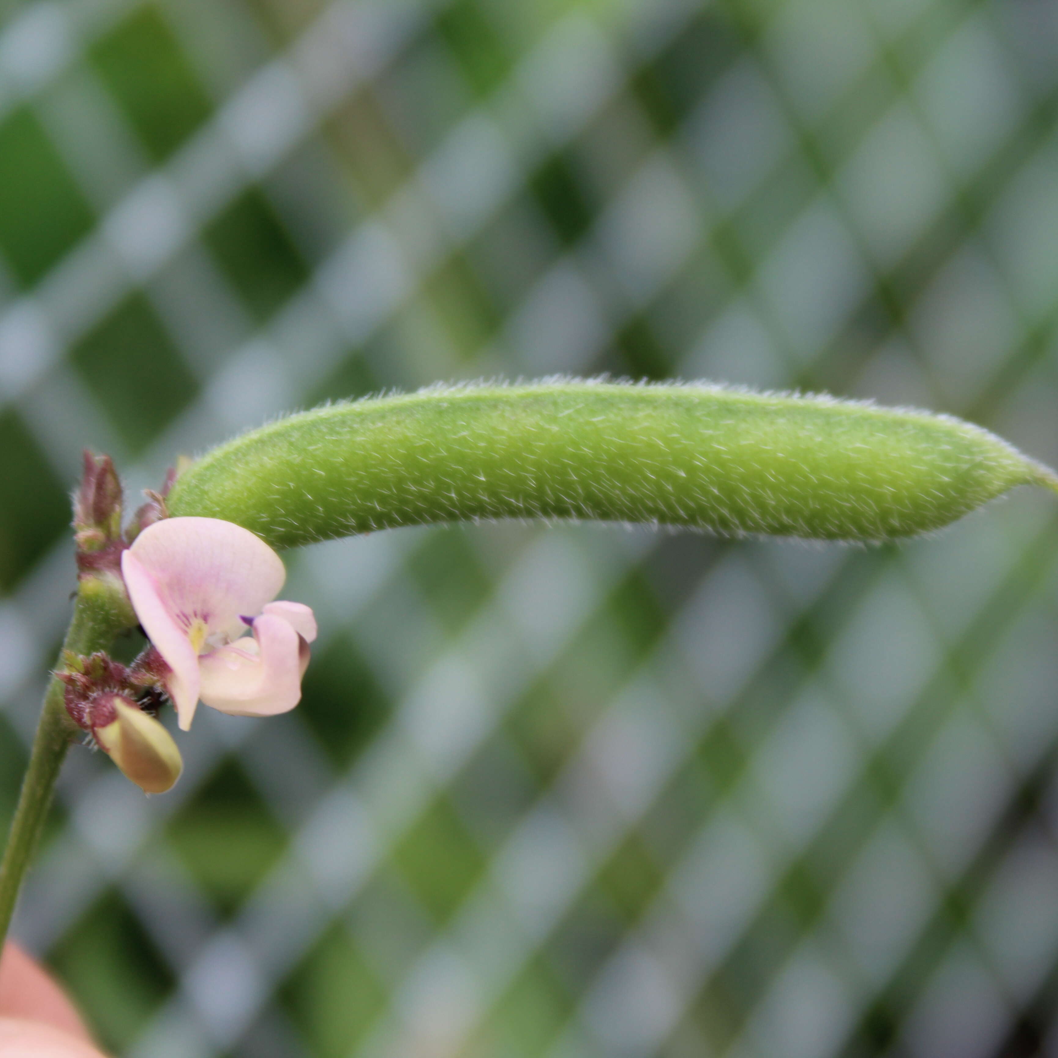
what length is the green seed pod at column 606, row 463
(1) 5.3 cm (2) 2.2 cm (3) 3.4 cm
3
To pick up the green seed pod at column 606, row 463, how wide is it across (centimetres)?
0.5 cm.
What distance is the flower petal at column 165, row 635 from the camera at?
(1) 4.0 cm (2) 6.5 cm
2
